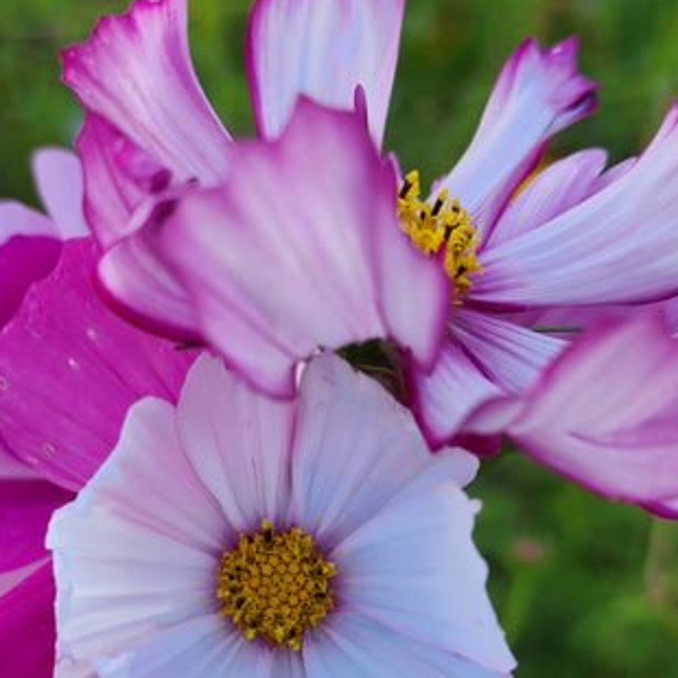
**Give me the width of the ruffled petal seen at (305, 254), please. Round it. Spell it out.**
three centimetres

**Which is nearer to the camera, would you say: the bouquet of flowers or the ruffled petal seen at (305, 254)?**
the ruffled petal

